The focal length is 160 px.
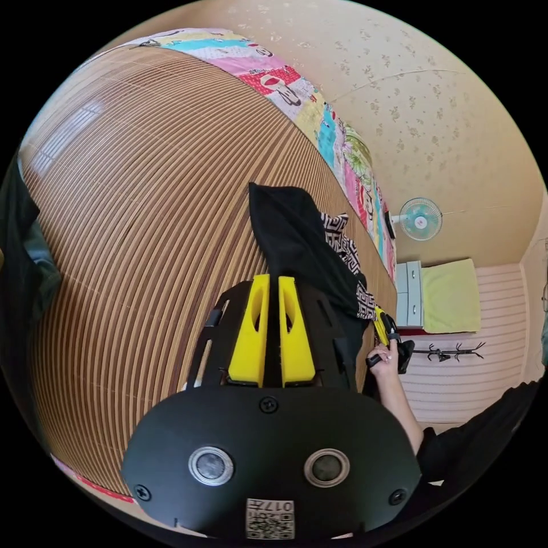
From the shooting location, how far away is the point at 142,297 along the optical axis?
0.11m

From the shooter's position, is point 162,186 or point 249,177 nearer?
point 162,186

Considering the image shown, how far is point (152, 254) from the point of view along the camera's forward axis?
119mm

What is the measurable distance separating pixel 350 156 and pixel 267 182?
742 millimetres

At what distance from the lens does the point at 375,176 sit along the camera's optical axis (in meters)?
1.01

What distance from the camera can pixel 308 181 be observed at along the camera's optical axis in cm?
31.2

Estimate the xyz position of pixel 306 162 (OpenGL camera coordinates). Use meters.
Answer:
(0.070, 0.275, -0.316)

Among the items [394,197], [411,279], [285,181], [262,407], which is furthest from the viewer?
[411,279]

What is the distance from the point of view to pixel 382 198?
1139 mm

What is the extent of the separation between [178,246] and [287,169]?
24.8 cm

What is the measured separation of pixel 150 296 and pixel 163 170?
13.3cm

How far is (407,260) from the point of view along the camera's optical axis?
1818mm

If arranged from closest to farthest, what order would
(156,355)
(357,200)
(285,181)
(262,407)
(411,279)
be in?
(262,407) < (156,355) < (285,181) < (357,200) < (411,279)

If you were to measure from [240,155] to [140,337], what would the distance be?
25.6cm

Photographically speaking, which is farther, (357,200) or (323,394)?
(357,200)

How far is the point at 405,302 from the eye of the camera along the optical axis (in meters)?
1.65

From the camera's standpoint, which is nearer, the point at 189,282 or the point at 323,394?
the point at 323,394

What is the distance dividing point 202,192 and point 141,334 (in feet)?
0.52

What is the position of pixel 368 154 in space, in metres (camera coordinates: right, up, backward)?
(0.565, 0.770, -0.717)

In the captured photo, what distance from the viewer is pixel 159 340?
0.12 meters

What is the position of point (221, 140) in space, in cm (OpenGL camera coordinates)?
(-8.0, 19.8, -16.9)

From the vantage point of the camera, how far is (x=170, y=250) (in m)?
0.13

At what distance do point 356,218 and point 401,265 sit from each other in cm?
195.2
